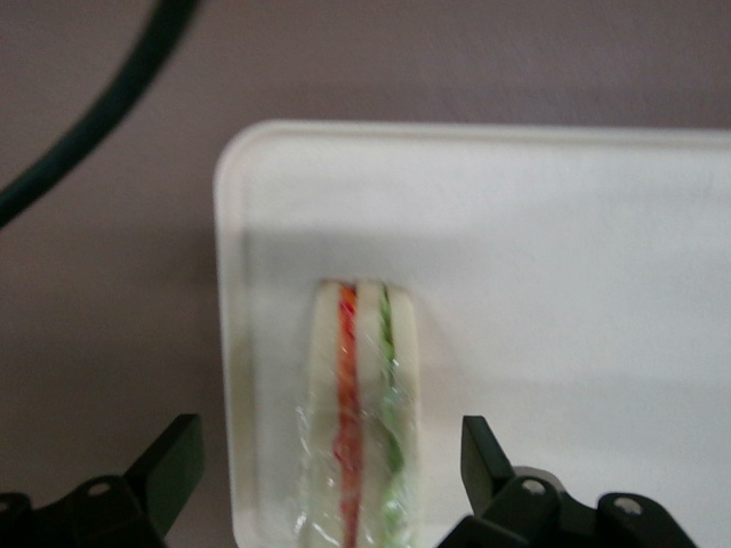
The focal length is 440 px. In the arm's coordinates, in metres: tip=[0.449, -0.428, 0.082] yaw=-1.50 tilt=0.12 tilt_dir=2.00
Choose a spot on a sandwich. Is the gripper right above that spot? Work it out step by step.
Sandwich: pixel (360, 411)
Where the gripper would land: (346, 390)
Offset right in the image: about 0.005 m
Offset up in the image: about -0.007 m
Image right, in the arm's axes = (cos(yaw), sin(yaw)) = (cos(-1.50), sin(-1.50)) = (0.071, -0.997)
Image up, in the arm's axes = (-sin(yaw), cos(yaw)) = (0.997, 0.071)
Move = offset right * image right + offset up * image up = 0.005 * (0.071, -0.997) + (-0.007) * (0.997, 0.071) = (-0.007, -0.005) m
New position = tip + move = (0.449, -0.428) + (-0.007, -0.005) = (0.442, -0.433) m
Length of the move = sqrt((-0.007)^2 + (-0.005)^2) = 0.009 m
Lined up (within 0.02 m)? 0.009 < 0.02, so yes
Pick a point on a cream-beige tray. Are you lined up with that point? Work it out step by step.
Cream-beige tray: pixel (548, 285)
Where the gripper would land: (346, 390)
Offset right in the image: about 0.095 m
Offset up in the image: about 0.035 m
Image right, in the arm's axes = (cos(yaw), sin(yaw)) = (cos(-1.50), sin(-1.50)) = (0.071, -0.997)
Image up, in the arm's axes = (-sin(yaw), cos(yaw)) = (0.997, 0.071)
Move = offset right * image right + offset up * image up = 0.095 * (0.071, -0.997) + 0.035 * (0.997, 0.071) = (0.042, -0.092) m
New position = tip + move = (0.449, -0.428) + (0.042, -0.092) = (0.491, -0.520) m
Length of the move = sqrt(0.042^2 + (-0.092)^2) = 0.101 m
Lined up (within 0.02 m)? 0.101 >= 0.02, so no
